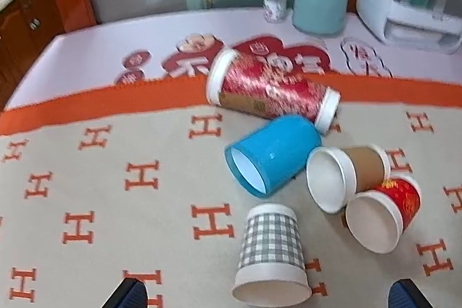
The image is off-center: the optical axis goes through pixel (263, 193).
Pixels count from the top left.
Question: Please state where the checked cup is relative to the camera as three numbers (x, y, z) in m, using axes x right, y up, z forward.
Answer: (0.007, -0.055, 0.261)

